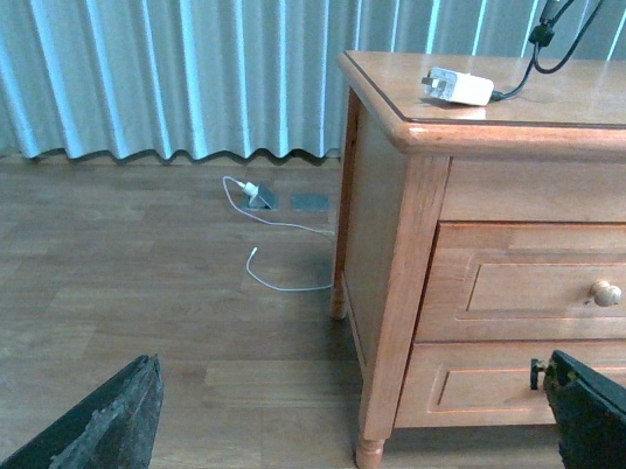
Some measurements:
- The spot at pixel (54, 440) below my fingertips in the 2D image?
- Yes.
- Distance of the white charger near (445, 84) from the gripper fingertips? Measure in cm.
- 37.0 cm.
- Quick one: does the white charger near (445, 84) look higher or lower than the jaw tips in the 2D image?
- Higher.
